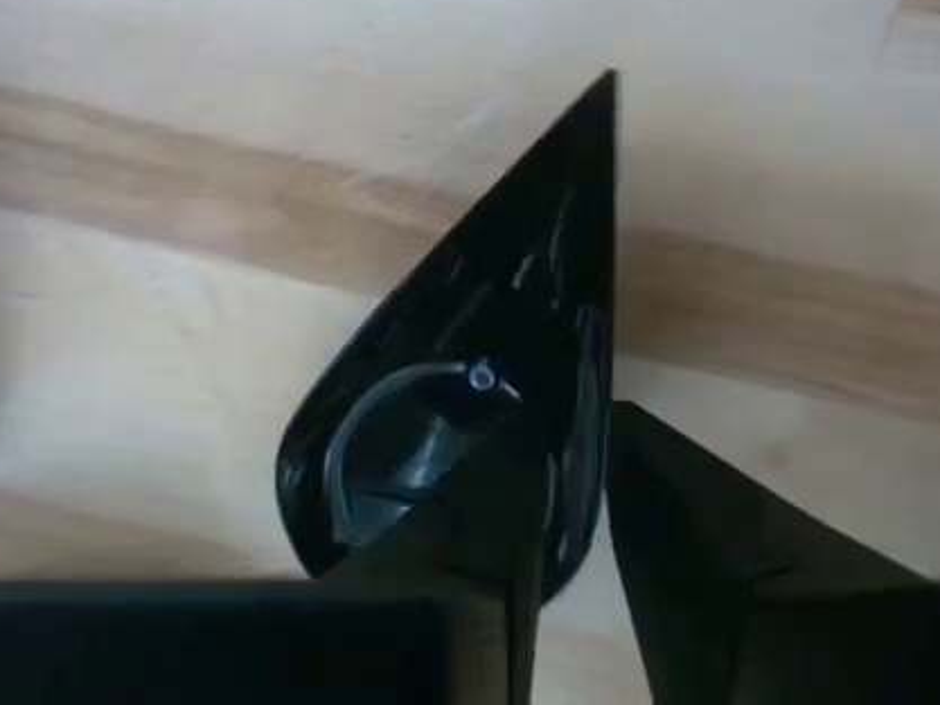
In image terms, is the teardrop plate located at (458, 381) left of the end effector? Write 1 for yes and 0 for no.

1

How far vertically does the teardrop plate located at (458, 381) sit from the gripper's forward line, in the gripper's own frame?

Shift 12 millimetres up to line up.

